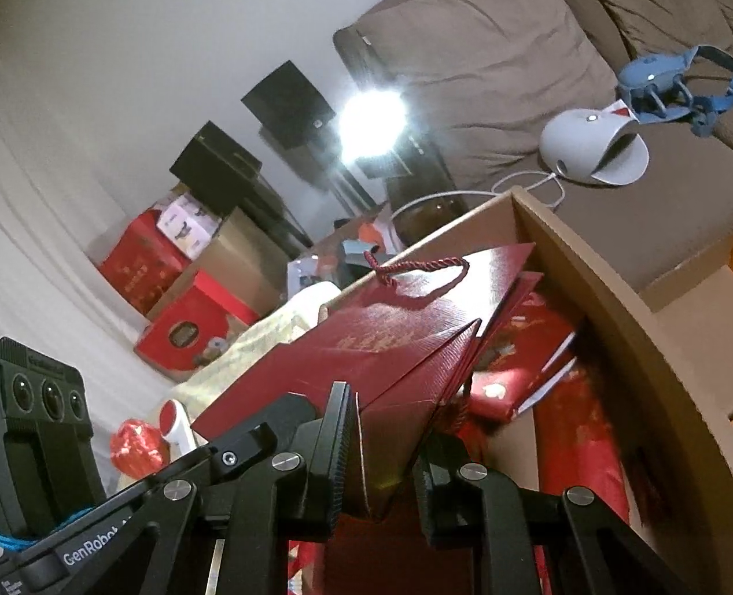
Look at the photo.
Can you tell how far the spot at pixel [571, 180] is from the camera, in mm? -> 573
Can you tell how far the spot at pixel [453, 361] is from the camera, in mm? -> 125
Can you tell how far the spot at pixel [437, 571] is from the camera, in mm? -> 126
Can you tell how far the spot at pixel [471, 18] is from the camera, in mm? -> 648
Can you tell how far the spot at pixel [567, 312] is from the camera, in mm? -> 279
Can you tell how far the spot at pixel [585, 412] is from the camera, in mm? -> 226
